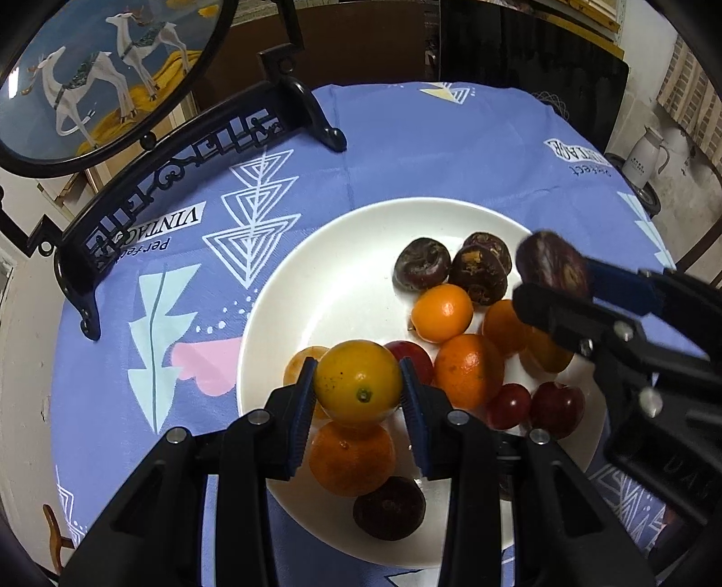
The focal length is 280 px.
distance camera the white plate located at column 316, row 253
About 7.6 in.
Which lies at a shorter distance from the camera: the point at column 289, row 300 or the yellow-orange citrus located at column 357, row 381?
The yellow-orange citrus located at column 357, row 381, it seems.
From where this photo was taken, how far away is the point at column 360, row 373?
It's about 3.7 in away.
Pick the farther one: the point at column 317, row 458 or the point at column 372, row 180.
It would be the point at column 372, row 180.
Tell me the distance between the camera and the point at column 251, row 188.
The point at column 251, row 188 sits about 11.0 in away.
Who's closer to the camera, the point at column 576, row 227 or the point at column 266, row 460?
Should be the point at column 266, row 460.
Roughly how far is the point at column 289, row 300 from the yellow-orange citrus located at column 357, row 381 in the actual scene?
It's about 4.2 in.
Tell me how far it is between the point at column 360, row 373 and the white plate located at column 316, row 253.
Just about 4.7 in.
